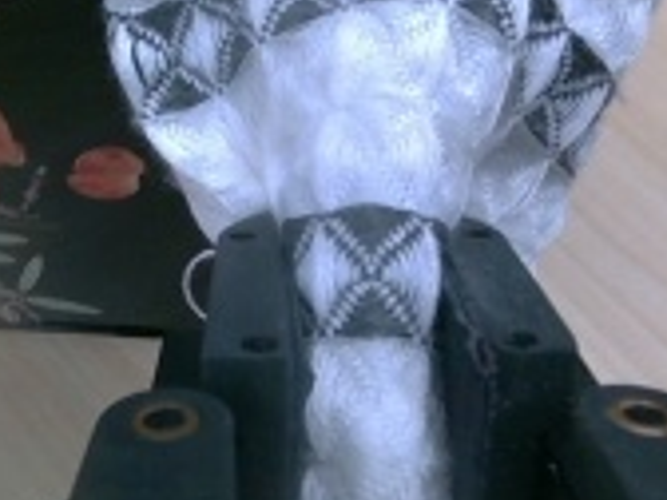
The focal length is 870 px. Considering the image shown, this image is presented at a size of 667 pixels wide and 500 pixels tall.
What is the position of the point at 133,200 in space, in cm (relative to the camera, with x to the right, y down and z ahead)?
(-4.5, -1.1, 19.0)

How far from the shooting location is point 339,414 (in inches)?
3.38

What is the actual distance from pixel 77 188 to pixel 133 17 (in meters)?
0.08

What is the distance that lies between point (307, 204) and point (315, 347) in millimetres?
16

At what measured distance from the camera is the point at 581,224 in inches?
11.20

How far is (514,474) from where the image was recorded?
0.261 feet

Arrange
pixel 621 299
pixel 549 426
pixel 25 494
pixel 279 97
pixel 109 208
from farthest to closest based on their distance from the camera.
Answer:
pixel 621 299
pixel 25 494
pixel 109 208
pixel 279 97
pixel 549 426

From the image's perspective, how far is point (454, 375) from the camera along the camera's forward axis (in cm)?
8.6

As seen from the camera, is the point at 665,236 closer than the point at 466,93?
No

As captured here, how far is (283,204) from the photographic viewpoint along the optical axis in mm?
96

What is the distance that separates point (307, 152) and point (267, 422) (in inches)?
1.28

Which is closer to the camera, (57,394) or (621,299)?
(57,394)

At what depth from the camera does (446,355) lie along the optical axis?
88 mm

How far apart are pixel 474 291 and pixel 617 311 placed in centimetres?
20.3

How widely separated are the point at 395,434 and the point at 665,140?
0.813ft

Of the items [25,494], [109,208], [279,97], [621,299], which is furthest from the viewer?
[621,299]

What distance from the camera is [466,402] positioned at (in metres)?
0.08

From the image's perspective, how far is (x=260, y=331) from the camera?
0.08 m

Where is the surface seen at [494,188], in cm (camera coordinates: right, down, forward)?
(2.1, -0.8, 11.5)

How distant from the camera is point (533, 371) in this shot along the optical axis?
77mm

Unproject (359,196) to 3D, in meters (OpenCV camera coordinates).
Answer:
(0.003, -0.006, 0.092)

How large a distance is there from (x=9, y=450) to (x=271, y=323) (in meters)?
0.18

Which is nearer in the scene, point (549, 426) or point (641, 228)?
point (549, 426)
